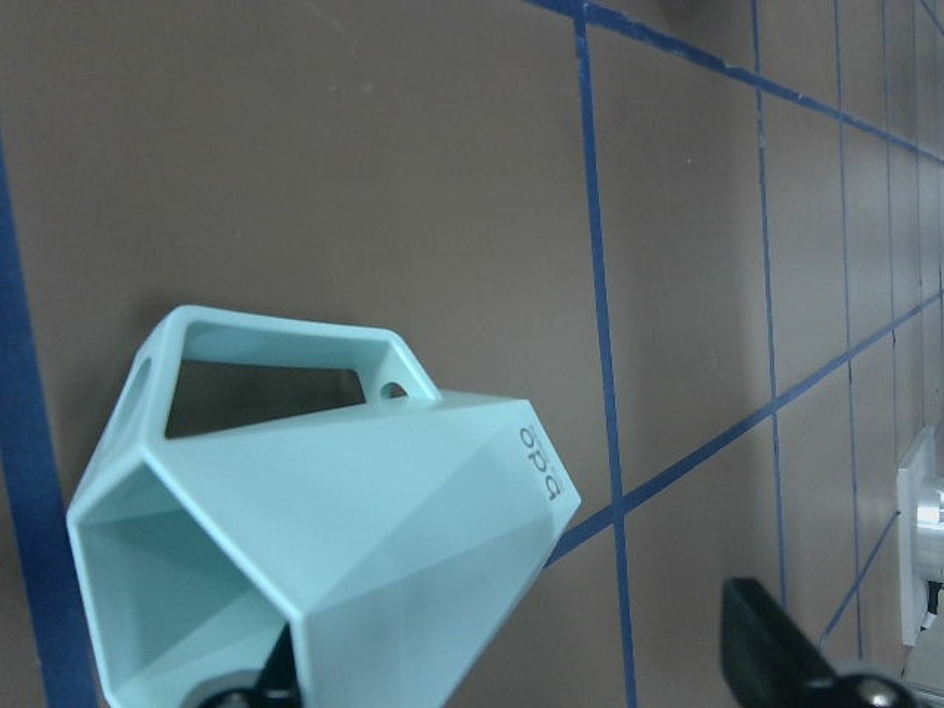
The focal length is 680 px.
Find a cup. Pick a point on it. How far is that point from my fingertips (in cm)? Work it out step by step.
Where the fingertips would meet: at (529, 602), depth ≈ 16.0 cm
Cup: at (339, 531), depth ≈ 12.5 cm
Ahead = object depth − fingertip depth = 12.5 − 16.0 = -3.5 cm
Right of the fingertips ≈ -3.7 cm
Down from the fingertips ≈ -2.5 cm
Distance = √(ahead² + right² + down²) = √((-3.5)² + (-3.7)² + (-2.5)²) = 5.7 cm
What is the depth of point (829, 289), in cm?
64.1
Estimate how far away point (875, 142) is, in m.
0.80
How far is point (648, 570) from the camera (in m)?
0.36
